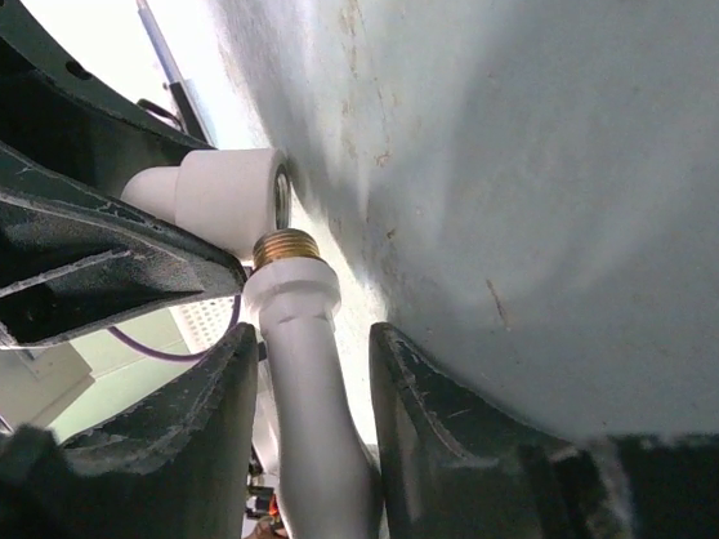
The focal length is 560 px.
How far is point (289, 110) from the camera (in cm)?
15.7
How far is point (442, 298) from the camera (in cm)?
10.1
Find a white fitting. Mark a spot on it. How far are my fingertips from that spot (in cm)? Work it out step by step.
Where the fingertips would meet: at (312, 329), depth ≈ 14.9 cm
White fitting: at (209, 196), depth ≈ 16.3 cm
Forward = object depth - fingertip depth = 16.3 - 14.9 = 1.4 cm
Right of the fingertips ≈ -3.0 cm
Down from the fingertips ≈ -3.7 cm
Distance = sqrt(forward^2 + right^2 + down^2) = sqrt(1.4^2 + (-3.0)^2 + (-3.7)^2) = 5.0 cm
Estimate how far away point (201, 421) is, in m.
0.09
